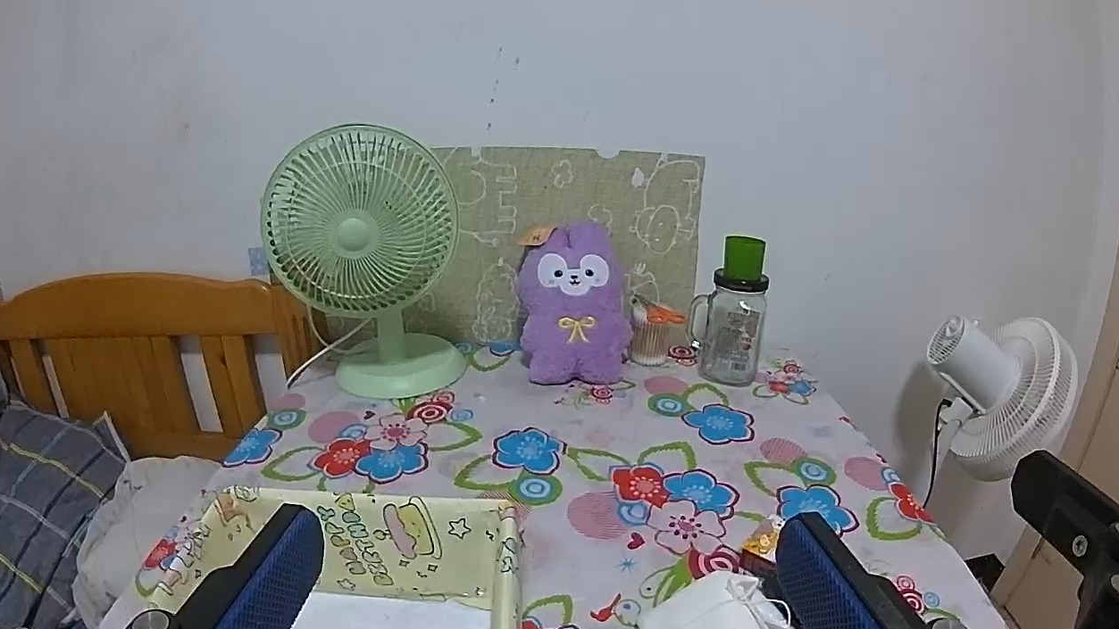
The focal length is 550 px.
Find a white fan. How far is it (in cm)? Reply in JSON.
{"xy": [1014, 378], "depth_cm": 64.2}
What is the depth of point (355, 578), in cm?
33.7
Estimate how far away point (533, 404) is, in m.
0.648
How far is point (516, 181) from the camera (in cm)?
74.5
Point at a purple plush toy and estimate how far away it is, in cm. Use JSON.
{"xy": [568, 282], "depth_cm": 69.6}
